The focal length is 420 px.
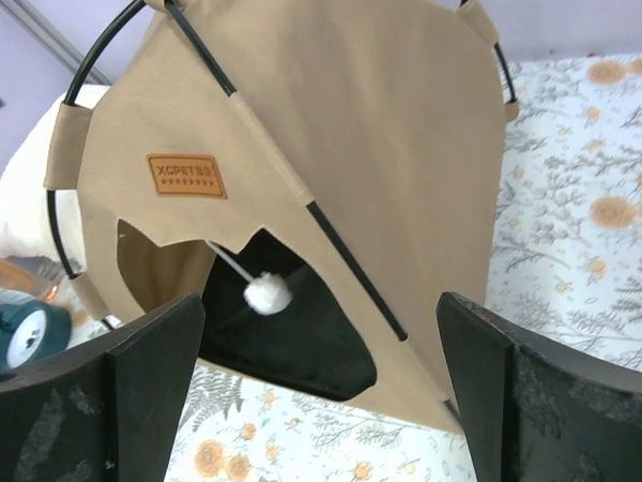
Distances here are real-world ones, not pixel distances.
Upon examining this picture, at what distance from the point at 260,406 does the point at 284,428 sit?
4.0 cm

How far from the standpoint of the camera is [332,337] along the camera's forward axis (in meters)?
0.489

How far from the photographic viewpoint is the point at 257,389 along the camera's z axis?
494 millimetres

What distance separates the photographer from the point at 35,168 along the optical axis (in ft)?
2.199

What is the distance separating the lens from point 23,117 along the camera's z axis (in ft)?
2.459

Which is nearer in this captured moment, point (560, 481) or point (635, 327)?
point (560, 481)

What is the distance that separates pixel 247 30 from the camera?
0.867 feet

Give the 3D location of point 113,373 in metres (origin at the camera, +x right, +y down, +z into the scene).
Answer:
(-0.044, 0.028, 0.087)

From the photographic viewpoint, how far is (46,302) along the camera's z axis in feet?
2.237

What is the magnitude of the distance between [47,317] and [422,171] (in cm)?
59.6

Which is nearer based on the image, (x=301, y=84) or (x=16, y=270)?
(x=301, y=84)

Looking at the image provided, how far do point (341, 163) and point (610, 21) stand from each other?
0.465m

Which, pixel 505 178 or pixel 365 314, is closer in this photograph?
pixel 365 314

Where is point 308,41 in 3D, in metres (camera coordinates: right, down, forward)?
(-0.008, -0.132, 0.279)

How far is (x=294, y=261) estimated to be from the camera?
551 mm

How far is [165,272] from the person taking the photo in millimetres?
494

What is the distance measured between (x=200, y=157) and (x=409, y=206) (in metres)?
0.162
